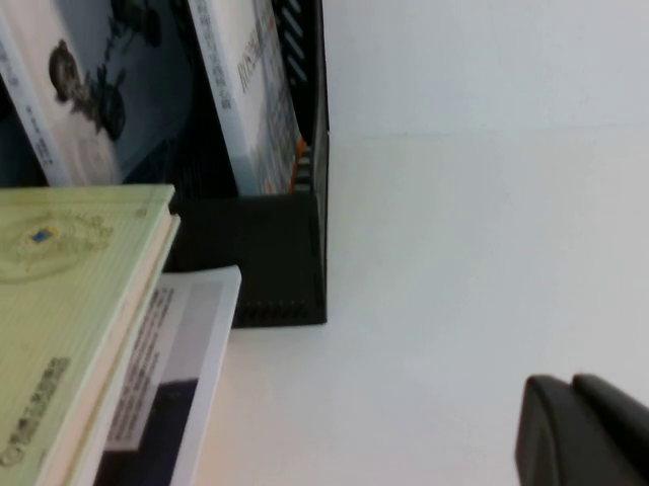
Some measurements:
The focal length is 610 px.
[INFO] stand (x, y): (274, 253)
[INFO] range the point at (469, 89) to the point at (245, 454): 15.1 inches.
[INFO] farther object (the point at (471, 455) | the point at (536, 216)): The point at (536, 216).
